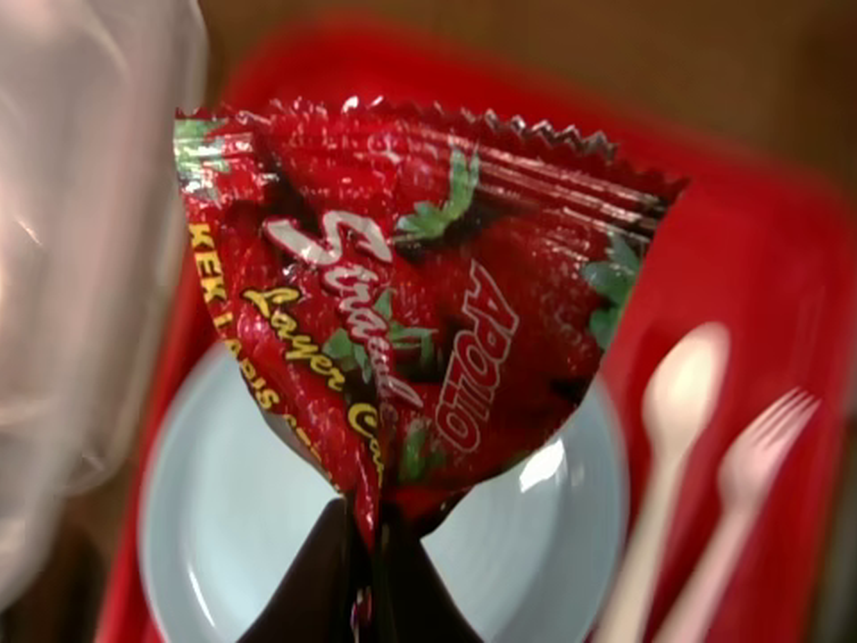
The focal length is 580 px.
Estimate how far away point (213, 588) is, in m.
0.215
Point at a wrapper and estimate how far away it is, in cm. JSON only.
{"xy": [422, 238], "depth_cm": 7.8}
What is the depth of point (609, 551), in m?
0.236
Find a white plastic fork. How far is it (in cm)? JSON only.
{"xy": [754, 456], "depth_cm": 26.8}
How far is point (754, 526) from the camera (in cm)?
27.8
